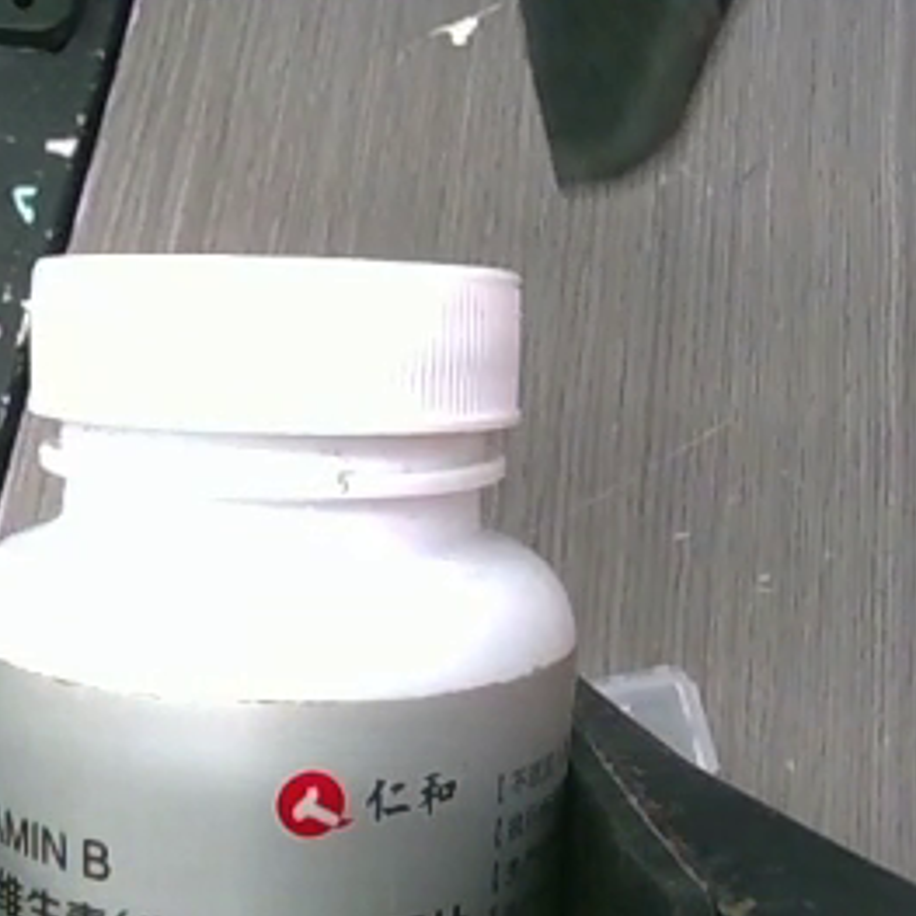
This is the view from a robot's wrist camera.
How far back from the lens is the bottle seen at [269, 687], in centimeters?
around 9.0 centimeters

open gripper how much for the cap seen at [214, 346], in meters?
around 0.012 meters

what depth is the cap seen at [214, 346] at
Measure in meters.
around 0.093 meters

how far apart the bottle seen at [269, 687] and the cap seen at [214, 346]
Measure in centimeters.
around 2.3 centimeters

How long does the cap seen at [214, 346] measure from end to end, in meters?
around 0.037 meters

